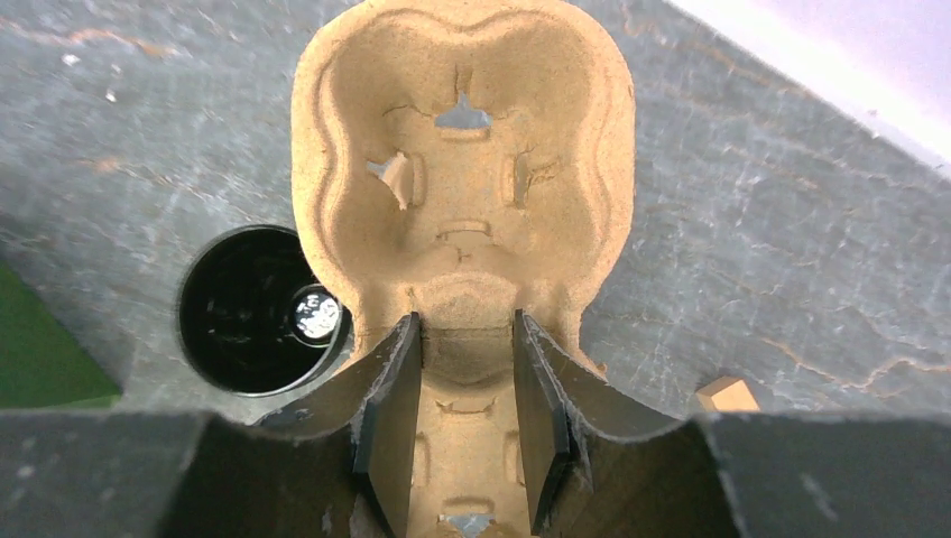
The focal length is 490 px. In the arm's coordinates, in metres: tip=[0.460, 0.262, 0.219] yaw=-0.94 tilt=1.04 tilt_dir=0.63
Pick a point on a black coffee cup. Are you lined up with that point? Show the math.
Black coffee cup: at (262, 319)
Spot straight below the gripper: (467, 325)
Error right in the image ≈ -0.133 m
Error up in the image ≈ 0.010 m
Image right, in the arm's axes = (cos(yaw), sin(yaw)) = (cos(-0.94), sin(-0.94)) = (0.590, -0.808)
Image up, in the arm's axes = (-sin(yaw), cos(yaw)) = (0.808, 0.590)
Move = error right * image right + error up * image up = -0.133 * (0.590, -0.808) + 0.010 * (0.808, 0.590) = (-0.070, 0.113) m
New position = tip + move = (0.460, 0.262) + (-0.070, 0.113) = (0.390, 0.375) m
Distance to move = sqrt((-0.070)^2 + 0.113^2) = 0.133 m
Lined up (within 0.02 m)? 0.133 >= 0.02, so no
